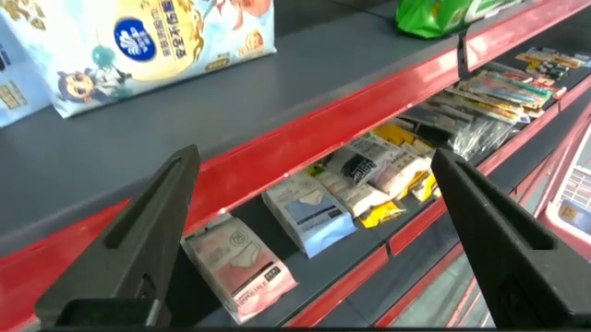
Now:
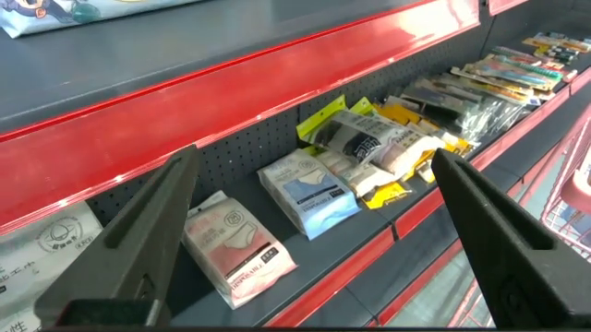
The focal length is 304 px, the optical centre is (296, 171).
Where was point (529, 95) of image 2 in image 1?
[519, 113]
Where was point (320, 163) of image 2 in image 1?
[319, 183]
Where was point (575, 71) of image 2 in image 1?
[564, 88]
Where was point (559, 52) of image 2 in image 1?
[550, 68]
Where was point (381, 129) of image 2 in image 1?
[377, 152]
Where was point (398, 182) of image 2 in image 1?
[392, 201]
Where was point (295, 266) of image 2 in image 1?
[295, 283]
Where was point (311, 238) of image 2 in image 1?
[311, 256]
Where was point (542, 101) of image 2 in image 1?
[531, 119]
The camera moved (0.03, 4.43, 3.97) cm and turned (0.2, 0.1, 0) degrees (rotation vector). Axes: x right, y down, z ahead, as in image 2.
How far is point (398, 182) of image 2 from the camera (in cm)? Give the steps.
Match in image 1: (392, 201)
Lens distortion: small
Without the rotation = (392, 201) rotated by (-0.2, -0.1, 0) degrees = (391, 202)
Parallax in y = 202 − 182 = 20 px
Pixels from centre = 202 − 171 = 31 px
Depth = (focal length × move down − pixels from centre × move ahead) / parallax = (304 × 4.43 − 31 × 3.97) / 20 = (1346.72 − 123.07) / 20 = 1223.65 / 20 = 61.2 cm
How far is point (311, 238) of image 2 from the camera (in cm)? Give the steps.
Match in image 1: (311, 256)
Lens distortion: small
Without the rotation = (311, 256) rotated by (-0.2, -0.1, 0) degrees = (310, 257)
Parallax in y = 257 − 238 = 19 px
Pixels from centre = 257 − 171 = 86 px
Depth = (focal length × move down − pixels from centre × move ahead) / parallax = (304 × 4.43 − 86 × 3.97) / 19 = (1346.72 − 341.42) / 19 = 1005.3 / 19 = 52.9 cm
